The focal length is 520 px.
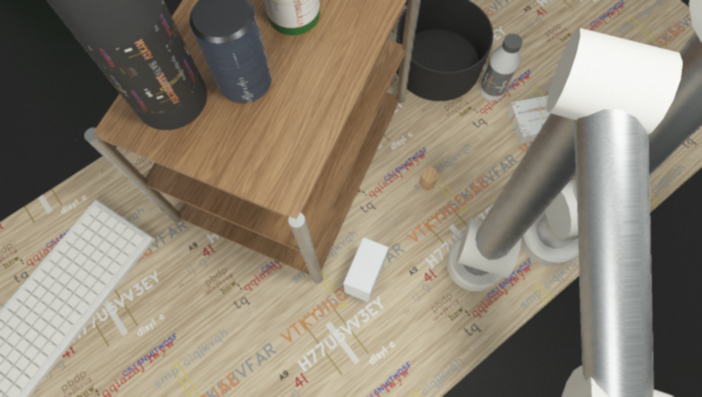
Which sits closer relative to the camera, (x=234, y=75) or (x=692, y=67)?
(x=692, y=67)

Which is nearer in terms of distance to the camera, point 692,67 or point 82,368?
point 692,67

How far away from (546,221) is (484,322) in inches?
7.44

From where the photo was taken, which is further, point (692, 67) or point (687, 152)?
point (687, 152)

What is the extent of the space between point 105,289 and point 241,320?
0.23m

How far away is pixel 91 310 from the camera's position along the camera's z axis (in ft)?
2.76

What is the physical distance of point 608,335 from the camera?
41.6 centimetres

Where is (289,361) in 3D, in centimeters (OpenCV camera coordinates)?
(-9.7, 25.7, 82.2)

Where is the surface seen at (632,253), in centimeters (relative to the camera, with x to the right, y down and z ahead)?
(21.8, 4.3, 40.5)

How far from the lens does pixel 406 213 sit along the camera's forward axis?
0.91 meters

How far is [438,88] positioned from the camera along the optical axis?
0.94 metres

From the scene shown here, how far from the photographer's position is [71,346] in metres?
0.83

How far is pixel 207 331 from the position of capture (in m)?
0.84

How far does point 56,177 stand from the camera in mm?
1665

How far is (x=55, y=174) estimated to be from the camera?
1668 millimetres

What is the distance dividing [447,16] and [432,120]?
0.21 meters

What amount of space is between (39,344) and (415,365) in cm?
58.9

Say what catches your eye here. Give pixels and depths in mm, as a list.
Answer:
- can [232, 48]: 530 mm
- cylinder [428, 179]: 888 mm
- pot [447, 48]: 1020 mm
- box [365, 270]: 793 mm
